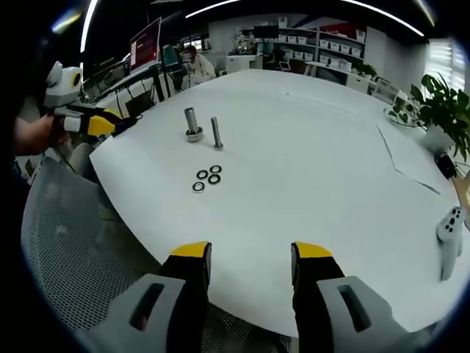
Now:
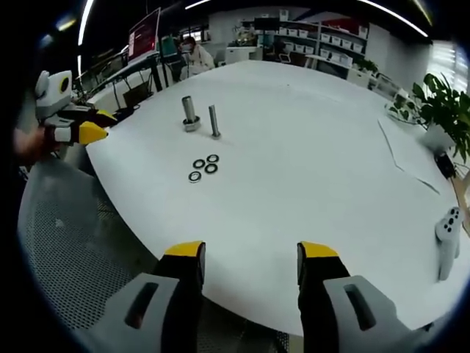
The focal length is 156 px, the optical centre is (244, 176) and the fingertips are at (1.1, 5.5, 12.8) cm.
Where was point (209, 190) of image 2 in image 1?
[211, 199]
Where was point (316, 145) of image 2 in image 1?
[316, 153]
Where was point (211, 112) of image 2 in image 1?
[213, 123]
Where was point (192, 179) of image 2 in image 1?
[196, 190]
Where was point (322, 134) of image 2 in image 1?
[322, 143]
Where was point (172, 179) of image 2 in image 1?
[176, 189]
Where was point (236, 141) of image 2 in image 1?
[238, 151]
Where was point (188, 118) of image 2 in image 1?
[191, 129]
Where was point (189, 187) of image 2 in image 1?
[192, 197]
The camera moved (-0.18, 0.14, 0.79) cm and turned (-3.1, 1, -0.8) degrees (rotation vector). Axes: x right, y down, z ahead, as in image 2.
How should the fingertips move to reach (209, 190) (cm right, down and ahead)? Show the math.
Same point in image 1: (211, 199)
Lens distortion: small
Corrected for the turn = (211, 199) rotated by (3.1, -1, 0.8) degrees = (208, 190)
Parallax in x = 208 - 209 = -1 px, too small to triangulate
Depth by eye ≈ 19.5 cm
Right of the camera = (x - centre x) · depth / focal length = (209 - 244) · 19.5 / 156 = -4.4 cm
Down from the camera = (y - centre y) · depth / focal length = (190 - 176) · 19.5 / 156 = 1.8 cm
From the fingertips = (right, down, depth) - fingertips = (-4.4, 1.8, 19.5) - (1.1, 5.5, 12.8) = (-5.5, -3.7, 6.7) cm
Is that point where the fingertips would close? no
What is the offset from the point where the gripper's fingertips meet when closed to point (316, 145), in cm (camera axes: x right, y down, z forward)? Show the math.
Same point in image 1: (316, 153)
Lens distortion: small
Corrected for the turn = (316, 153) rotated by (3.1, -1, 0.8) degrees = (314, 146)
Parallax in x = 314 - 316 = -2 px, too small to triangulate
Depth by eye ≈ 25.0 cm
Right of the camera ≈ 12.7 cm
Down from the camera ≈ -5.4 cm
From the fingertips = (right, down, depth) - fingertips = (12.7, -5.4, 25.0) - (1.1, 5.5, 12.8) = (11.6, -10.9, 12.2) cm
Is that point where the fingertips would close? no
